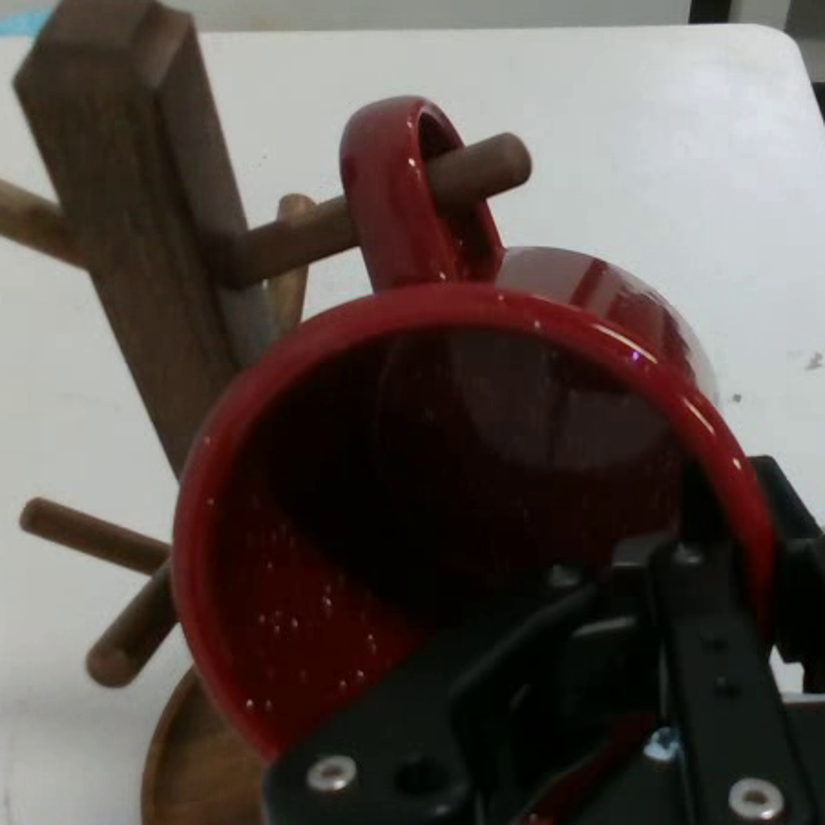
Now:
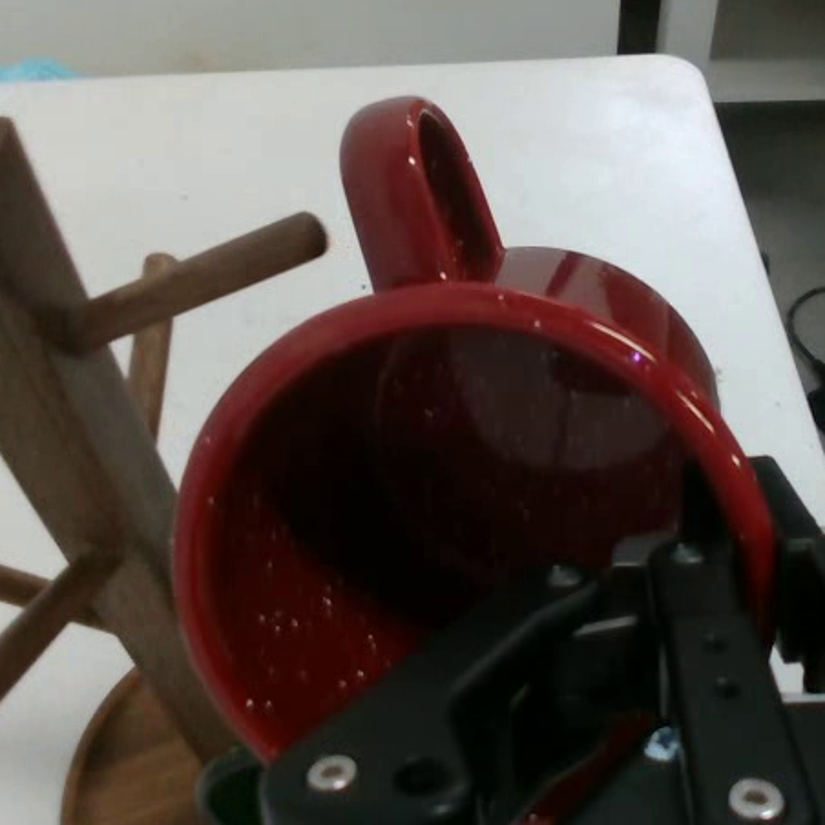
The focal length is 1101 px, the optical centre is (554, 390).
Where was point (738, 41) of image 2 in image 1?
[811, 18]
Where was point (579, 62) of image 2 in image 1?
[665, 29]
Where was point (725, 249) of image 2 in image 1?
[823, 228]
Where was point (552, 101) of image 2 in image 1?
[639, 69]
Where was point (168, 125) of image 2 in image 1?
[243, 83]
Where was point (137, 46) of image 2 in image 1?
[203, 7]
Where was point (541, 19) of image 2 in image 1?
out of view
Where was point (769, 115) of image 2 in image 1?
out of view
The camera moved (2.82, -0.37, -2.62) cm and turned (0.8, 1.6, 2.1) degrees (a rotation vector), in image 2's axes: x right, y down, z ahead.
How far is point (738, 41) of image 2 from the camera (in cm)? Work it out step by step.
Match in image 1: (811, 18)
Lens distortion: small
Corrected for the turn = (811, 18) rotated by (-0.8, -1.6, -2.1) degrees = (764, 29)
Shift in x = 764 - 738 = 26 px
Pixels from centre = 764 - 554 = 210 px
Depth = (focal length · move right - pixels from centre · move ahead) / shift = (1101 · 2.82 - 210 · (-2.62)) / 26 = (3104.82 - (-550.2)) / 26 = 3655.02 / 26 = 140.6 cm
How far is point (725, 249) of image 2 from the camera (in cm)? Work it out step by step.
Match in image 1: (823, 228)
Lens distortion: small
Corrected for the turn = (823, 228) rotated by (-0.8, -1.6, -2.1) degrees = (784, 236)
Shift in x = 784 - 725 = 59 px
Pixels from centre = 784 - 554 = 230 px
Depth = (focal length · move right - pixels from centre · move ahead) / shift = (1101 · 2.82 - 230 · (-2.62)) / 59 = (3104.82 - (-602.6)) / 59 = 3707.42 / 59 = 62.8 cm
